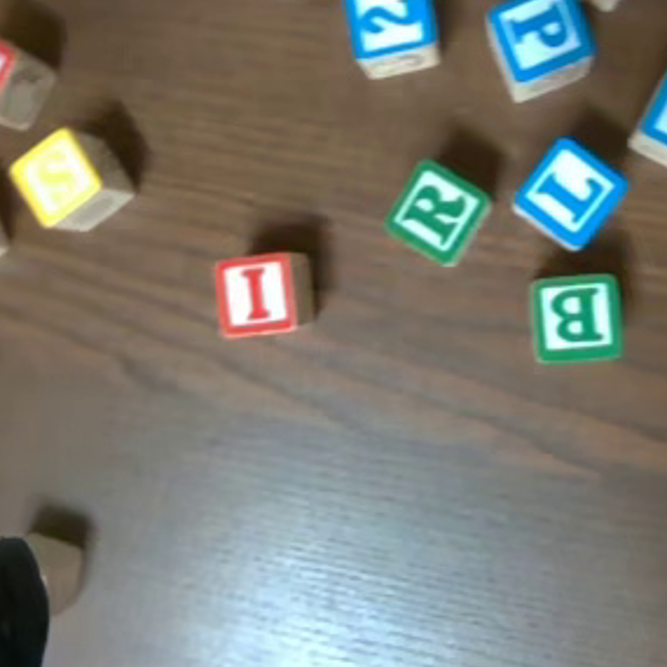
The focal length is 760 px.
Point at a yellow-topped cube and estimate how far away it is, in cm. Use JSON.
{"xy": [71, 181], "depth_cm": 30.1}
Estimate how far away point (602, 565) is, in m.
0.30
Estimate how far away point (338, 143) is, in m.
0.32
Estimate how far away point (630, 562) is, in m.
0.30
